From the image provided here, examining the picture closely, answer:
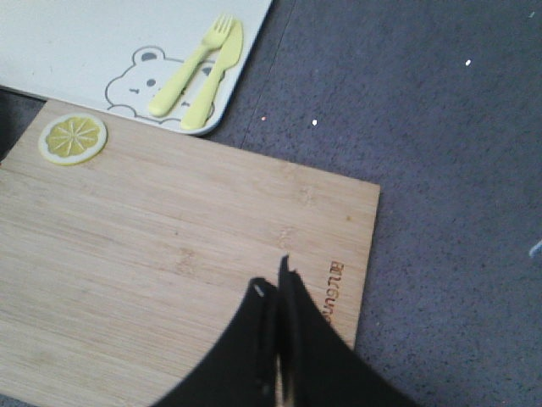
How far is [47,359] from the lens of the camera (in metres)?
0.29

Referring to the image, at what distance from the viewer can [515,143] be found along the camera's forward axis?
1.434 ft

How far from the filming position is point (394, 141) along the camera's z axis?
0.43 m

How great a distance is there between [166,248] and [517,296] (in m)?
0.29

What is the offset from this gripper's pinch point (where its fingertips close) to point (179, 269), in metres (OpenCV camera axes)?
(-0.073, 0.028, 0.214)

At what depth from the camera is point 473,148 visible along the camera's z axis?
1.410 feet

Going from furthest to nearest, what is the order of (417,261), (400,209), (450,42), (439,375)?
(450,42) > (400,209) > (417,261) > (439,375)

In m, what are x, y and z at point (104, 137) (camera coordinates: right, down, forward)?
(-0.150, -0.051, 0.386)

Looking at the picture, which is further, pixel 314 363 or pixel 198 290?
pixel 198 290

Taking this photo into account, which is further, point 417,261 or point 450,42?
point 450,42

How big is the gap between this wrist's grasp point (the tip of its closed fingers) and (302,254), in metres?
0.23

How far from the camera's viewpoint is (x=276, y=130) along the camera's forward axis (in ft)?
1.40

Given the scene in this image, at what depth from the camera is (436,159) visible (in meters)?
0.42

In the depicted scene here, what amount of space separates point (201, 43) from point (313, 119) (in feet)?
0.51

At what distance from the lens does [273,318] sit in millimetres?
92

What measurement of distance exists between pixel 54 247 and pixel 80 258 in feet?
0.08

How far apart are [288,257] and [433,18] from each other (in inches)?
15.34

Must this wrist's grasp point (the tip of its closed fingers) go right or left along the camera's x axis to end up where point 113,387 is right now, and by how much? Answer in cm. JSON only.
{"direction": "left", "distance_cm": 10.8}

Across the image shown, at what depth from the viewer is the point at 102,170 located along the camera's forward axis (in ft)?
1.22

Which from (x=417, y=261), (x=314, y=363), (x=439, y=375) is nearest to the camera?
(x=314, y=363)

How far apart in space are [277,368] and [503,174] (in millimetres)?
393

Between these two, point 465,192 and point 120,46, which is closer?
point 465,192

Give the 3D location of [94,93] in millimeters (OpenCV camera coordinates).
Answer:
(-179, -103, 433)

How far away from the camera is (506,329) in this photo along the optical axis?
1.105 ft

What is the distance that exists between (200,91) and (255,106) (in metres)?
0.06

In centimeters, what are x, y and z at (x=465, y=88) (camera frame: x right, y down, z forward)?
(22.2, -11.8, 47.4)

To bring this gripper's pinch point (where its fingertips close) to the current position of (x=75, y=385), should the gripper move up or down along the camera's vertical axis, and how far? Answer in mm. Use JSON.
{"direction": "down", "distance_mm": 98}
